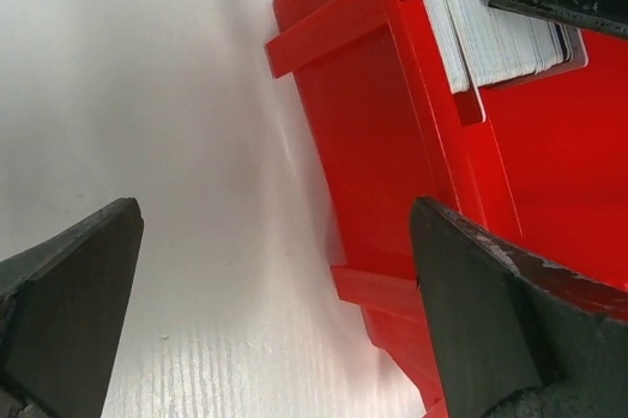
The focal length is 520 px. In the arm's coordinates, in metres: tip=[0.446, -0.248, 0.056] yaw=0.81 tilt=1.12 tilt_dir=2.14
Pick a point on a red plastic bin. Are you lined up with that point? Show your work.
Red plastic bin: pixel (567, 173)
Where the gripper would land if lowered straight down: (223, 215)
Gap right in the image ≈ 0.144 m
Gap up in the image ≈ 0.018 m
Image right, in the arm's axes = (cos(yaw), sin(yaw)) = (cos(0.81), sin(0.81)) = (0.689, 0.724)
Image up, in the arm's axes = (-sin(yaw), cos(yaw)) = (-0.724, 0.689)
Move = gap right × image right + gap up × image up = 0.144 × (0.689, 0.724) + 0.018 × (-0.724, 0.689) = (0.086, 0.117) m
New position = tip + move = (0.446, -0.248) + (0.086, 0.117) = (0.532, -0.131) m
Length of the move = √(0.086² + 0.117²) = 0.145 m
Lined up (within 0.02 m)? 0.145 ≥ 0.02, so no
